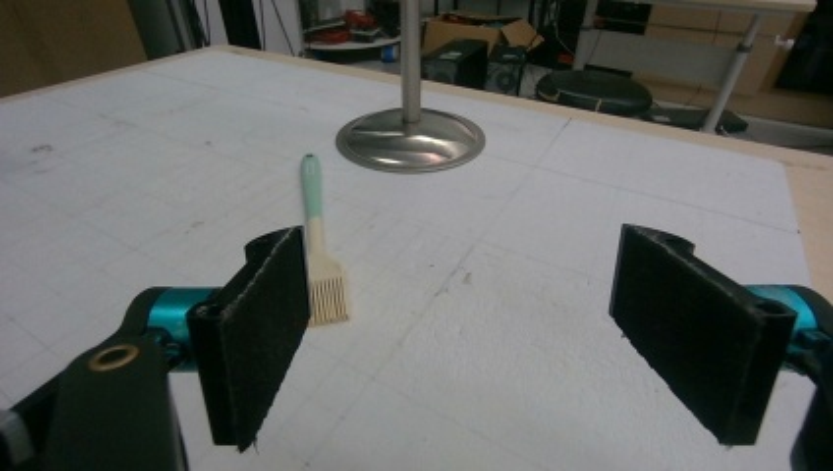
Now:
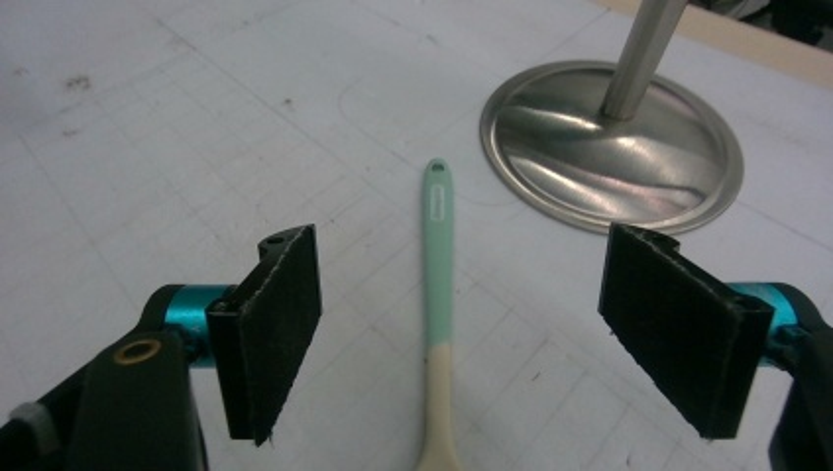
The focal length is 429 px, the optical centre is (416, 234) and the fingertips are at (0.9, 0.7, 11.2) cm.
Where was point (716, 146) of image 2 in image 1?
[468, 133]
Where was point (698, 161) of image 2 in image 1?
[459, 140]
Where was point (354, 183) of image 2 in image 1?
[257, 171]
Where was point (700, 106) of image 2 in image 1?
[459, 118]
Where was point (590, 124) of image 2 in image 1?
[398, 133]
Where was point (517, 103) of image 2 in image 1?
[357, 128]
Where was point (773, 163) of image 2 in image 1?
[501, 138]
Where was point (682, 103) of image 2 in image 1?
[448, 117]
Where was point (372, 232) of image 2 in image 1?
[271, 188]
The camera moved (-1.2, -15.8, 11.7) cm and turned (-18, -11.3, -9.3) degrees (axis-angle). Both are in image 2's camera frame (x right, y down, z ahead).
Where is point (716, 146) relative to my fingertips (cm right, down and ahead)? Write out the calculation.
Same point in image 1: (468, 133)
Lens distortion: small
With the camera's turn undone = (468, 133) rotated by (18, 11.3, 9.3) degrees = (603, -16)
Shift in y = -16 - 146 = -162 px
Pixels from centre = -16 - 234 = -250 px
Depth = (focal length · move down - pixels from centre · move ahead) / shift = (429 · (-15.8) - (-250) · 11.7) / (-162) = (-6778.2 - (-2925)) / (-162) = -3853.2 / (-162) = 23.8 cm
Right of the camera ≈ 16.8 cm
Down from the camera ≈ -5.0 cm
From the fingertips = (right, down, depth) - fingertips = (16.8, -5.0, 23.8) - (0.9, 0.7, 11.2) = (15.9, -5.7, 12.6) cm
If I closed now, would that point be between the fingertips? no
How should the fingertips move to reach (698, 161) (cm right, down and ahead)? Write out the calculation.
Same point in image 1: (459, 140)
Lens distortion: small
With the camera's turn undone = (459, 140) rotated by (18, 11.3, 9.3) degrees = (590, -8)
Shift in y = -8 - 161 = -169 px
Pixels from centre = -8 - 234 = -242 px
Depth = (focal length · move down - pixels from centre · move ahead) / shift = (429 · (-15.8) - (-242) · 11.7) / (-169) = (-6778.2 - (-2831.4)) / (-169) = -3946.8 / (-169) = 23.4 cm
Right of the camera ≈ 15.6 cm
Down from the camera ≈ -4.0 cm
From the fingertips = (right, down, depth) - fingertips = (15.6, -4.0, 23.4) - (0.9, 0.7, 11.2) = (14.7, -4.7, 12.2) cm
If I closed now, would that point be between the fingertips? no
